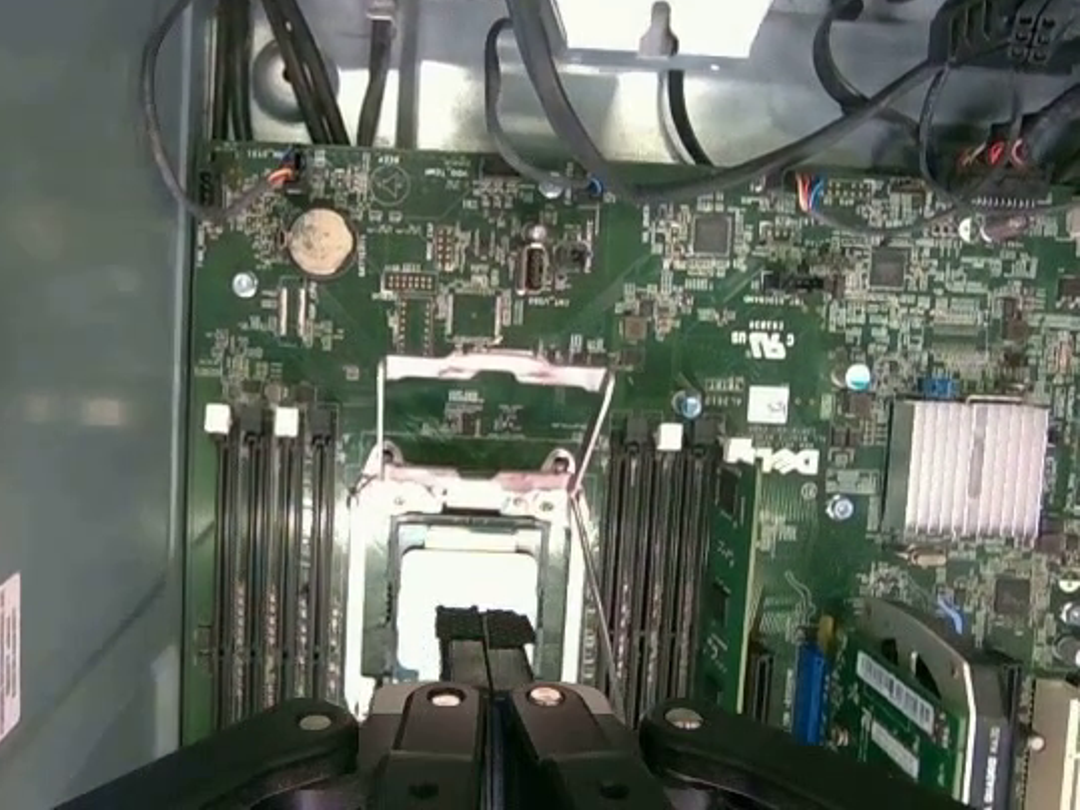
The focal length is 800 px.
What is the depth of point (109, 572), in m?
0.197
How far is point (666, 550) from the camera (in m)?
0.256
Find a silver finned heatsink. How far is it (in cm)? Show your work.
Location: (966, 460)
Edge pixels: (888, 466), (1042, 474)
Span in the image = √((1042 − 888)² + (474 − 466)²) = 154 px
Physical span ≈ 4.9 cm
Depth = focal length × physical span / span in the image = 800 × 4.9 / 154 = 25.5 cm
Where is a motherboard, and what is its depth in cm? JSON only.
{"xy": [471, 377], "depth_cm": 25.5}
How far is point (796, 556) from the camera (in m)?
0.260
